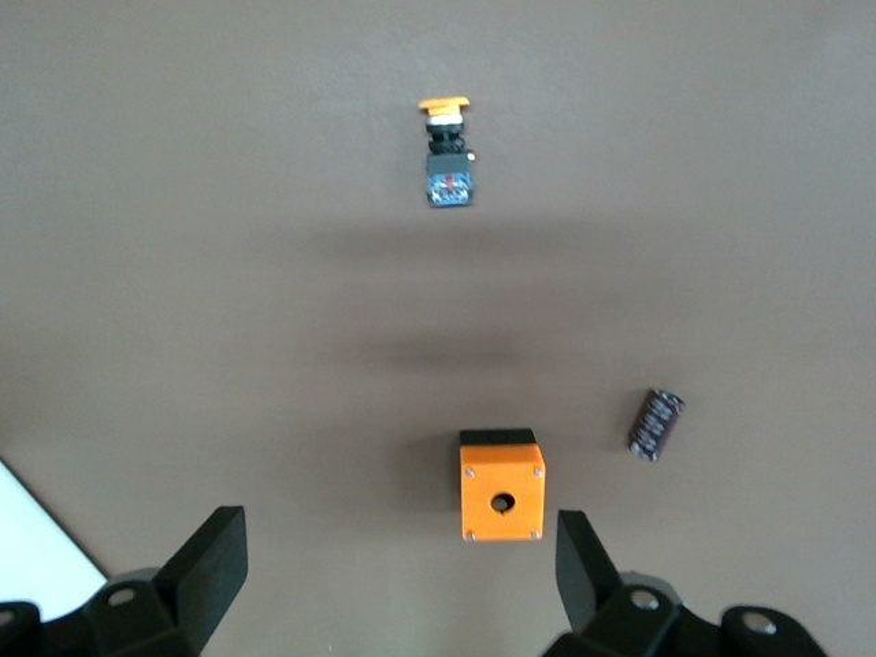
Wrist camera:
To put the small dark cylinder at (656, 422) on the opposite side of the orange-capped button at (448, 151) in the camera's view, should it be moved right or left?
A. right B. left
B. left
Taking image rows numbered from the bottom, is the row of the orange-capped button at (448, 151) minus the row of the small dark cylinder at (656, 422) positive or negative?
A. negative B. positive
B. positive
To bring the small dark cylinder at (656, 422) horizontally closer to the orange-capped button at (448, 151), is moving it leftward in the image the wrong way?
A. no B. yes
A. no
